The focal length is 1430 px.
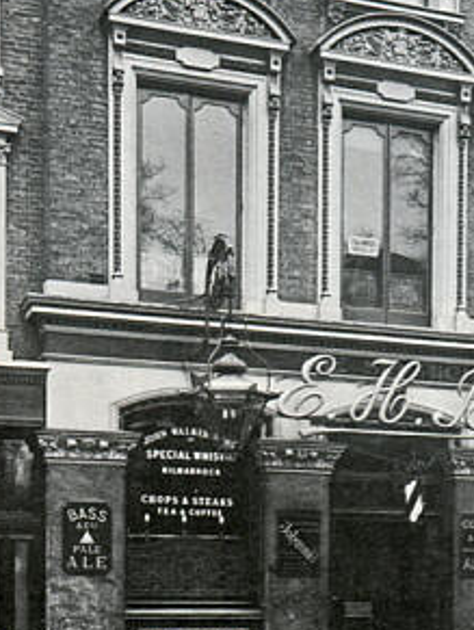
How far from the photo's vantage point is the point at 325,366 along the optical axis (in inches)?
576

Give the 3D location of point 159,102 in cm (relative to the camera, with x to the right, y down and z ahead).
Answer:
(-78, -212, 1423)

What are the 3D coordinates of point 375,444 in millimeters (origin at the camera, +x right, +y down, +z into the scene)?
(1470, 1370, 15297)

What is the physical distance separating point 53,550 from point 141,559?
1040 millimetres

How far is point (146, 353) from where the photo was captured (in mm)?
14069

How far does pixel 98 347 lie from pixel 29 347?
25.7 inches

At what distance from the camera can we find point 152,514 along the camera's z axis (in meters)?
14.4

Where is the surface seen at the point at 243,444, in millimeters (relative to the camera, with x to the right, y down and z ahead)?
(71, 1300, 14655)

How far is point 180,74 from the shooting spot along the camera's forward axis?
14.2 meters

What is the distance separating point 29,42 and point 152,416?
12.6 feet

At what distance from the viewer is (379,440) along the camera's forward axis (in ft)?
50.0

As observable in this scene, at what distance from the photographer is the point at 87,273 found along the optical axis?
1388 centimetres

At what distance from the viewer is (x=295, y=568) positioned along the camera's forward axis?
1458 cm

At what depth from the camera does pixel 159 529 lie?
14443 millimetres

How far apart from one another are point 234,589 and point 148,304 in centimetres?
302

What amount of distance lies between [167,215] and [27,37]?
7.23 ft

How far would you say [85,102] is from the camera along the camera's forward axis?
13874 mm

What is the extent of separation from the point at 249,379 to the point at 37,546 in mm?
2522
